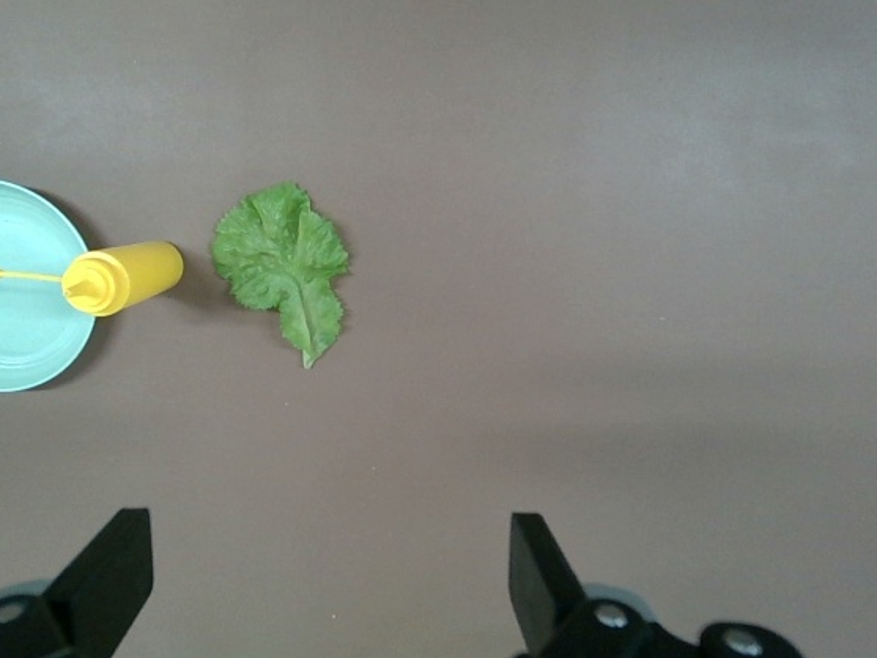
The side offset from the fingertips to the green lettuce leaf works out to 74 millimeters to the left.
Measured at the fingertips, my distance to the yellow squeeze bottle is 328 millimeters.
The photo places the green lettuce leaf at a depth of 560 millimeters.
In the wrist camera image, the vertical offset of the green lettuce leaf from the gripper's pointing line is 60 millimeters up.
